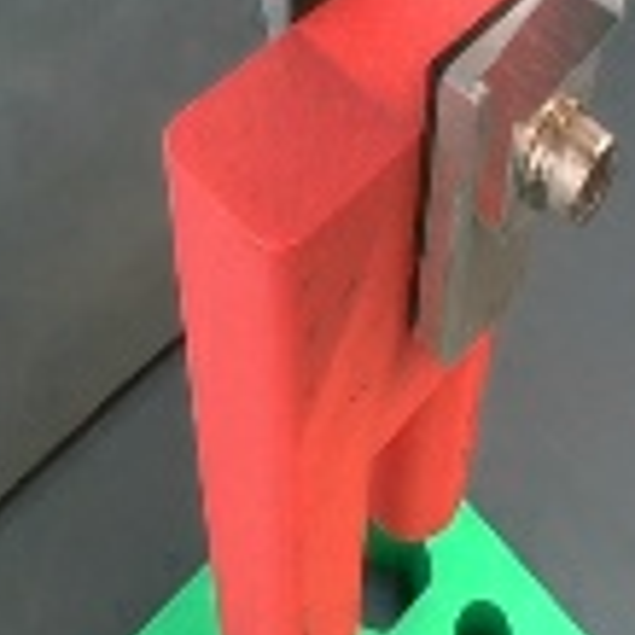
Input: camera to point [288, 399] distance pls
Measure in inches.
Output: Its depth is about 5.3 inches.
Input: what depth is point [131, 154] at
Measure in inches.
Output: Its depth is about 18.8 inches.
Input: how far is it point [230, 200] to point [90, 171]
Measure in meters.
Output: Straight line: 0.361 meters.
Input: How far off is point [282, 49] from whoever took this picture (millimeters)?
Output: Somewhere near 138 millimeters.
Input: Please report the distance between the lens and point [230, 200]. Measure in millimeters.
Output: I'd say 122 millimeters.
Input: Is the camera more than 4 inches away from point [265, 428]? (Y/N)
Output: Y
